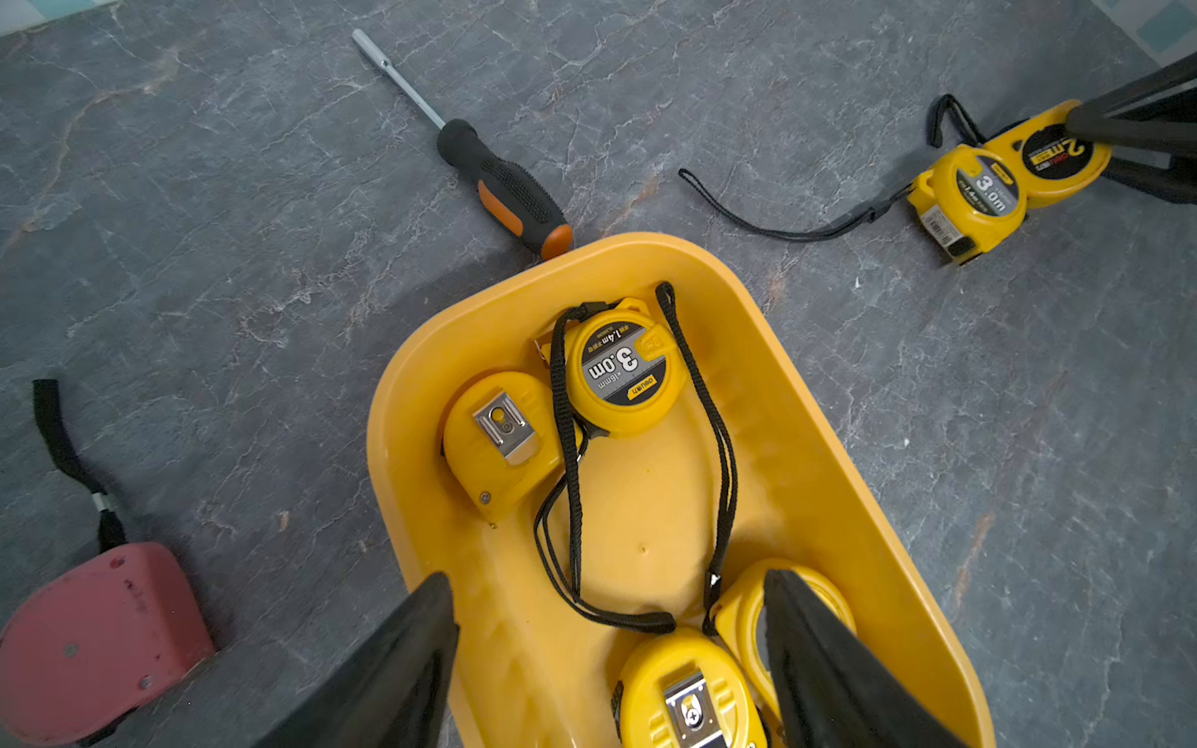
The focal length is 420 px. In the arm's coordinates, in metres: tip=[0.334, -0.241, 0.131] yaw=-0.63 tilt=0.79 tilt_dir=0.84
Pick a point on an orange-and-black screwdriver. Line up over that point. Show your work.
Orange-and-black screwdriver: at (517, 201)
Spot straight below the gripper: (582, 554)
Offset right in the picture ~ -0.037 m
Offset up in the picture ~ 0.163 m
Picture right, in the arm's axes = (cos(yaw), sin(yaw)) = (cos(-0.63), sin(-0.63)) = (0.808, -0.589)
Picture up, in the arm's axes = (-sin(yaw), cos(yaw)) = (0.589, 0.808)
Move = offset right * picture right + offset up * picture up = -0.037 * (0.808, -0.589) + 0.163 * (0.589, 0.808) = (0.066, 0.153) m
Target = tip + move = (0.334, -0.241) + (0.066, 0.153) = (0.400, -0.088) m
Length of the move = sqrt(0.066**2 + 0.153**2) = 0.167 m
Lined up before moving (within 0.02 m)? 0.167 >= 0.02, so no
